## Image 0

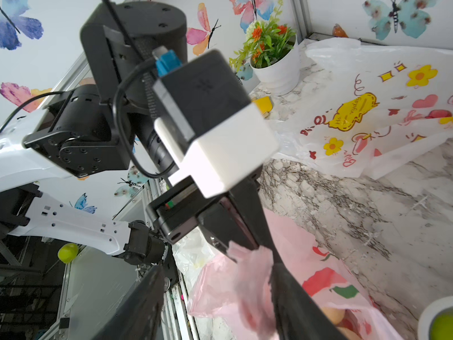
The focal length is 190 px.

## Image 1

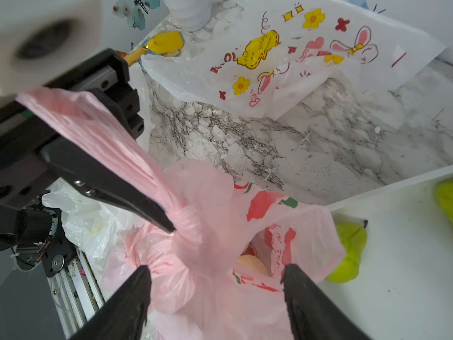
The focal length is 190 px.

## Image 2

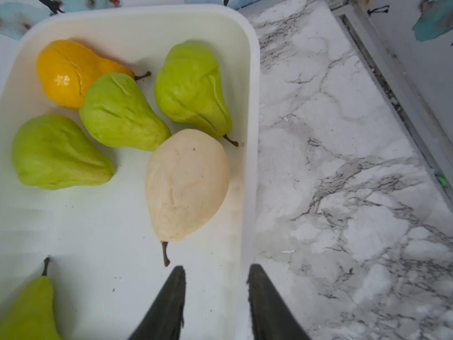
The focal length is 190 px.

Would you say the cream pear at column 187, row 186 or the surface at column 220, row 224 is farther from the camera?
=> The surface at column 220, row 224 is farther.
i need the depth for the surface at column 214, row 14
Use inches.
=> It's 6.6 inches away.
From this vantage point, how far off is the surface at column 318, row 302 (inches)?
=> 7.0 inches from the camera.
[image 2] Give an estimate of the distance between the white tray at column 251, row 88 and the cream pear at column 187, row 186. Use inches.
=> About 3.4 inches apart.
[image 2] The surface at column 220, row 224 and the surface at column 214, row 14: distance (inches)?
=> The distance is about 7.2 inches.
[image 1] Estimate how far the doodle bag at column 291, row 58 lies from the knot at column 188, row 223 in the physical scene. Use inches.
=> I get 12.7 inches.
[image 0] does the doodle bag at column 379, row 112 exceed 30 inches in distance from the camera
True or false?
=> False
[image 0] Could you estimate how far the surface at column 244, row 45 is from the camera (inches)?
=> Around 21.4 inches.
